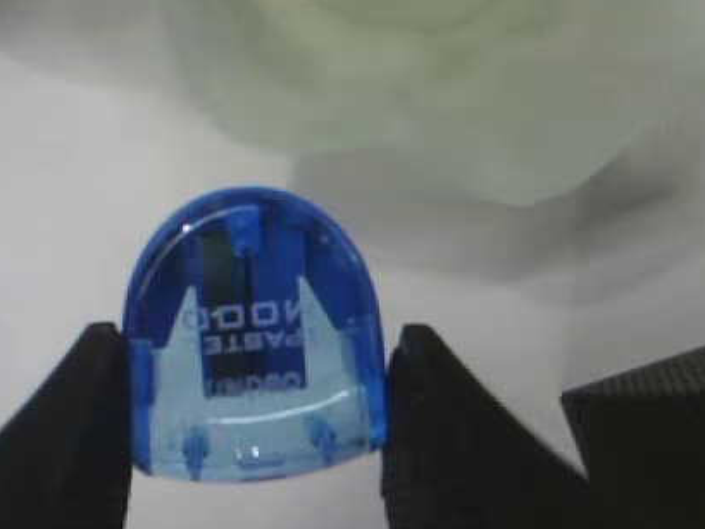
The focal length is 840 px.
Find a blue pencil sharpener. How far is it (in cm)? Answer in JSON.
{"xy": [257, 333], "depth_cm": 11.5}
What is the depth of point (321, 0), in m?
0.267
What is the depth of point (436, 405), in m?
0.094
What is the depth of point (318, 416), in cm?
11.6
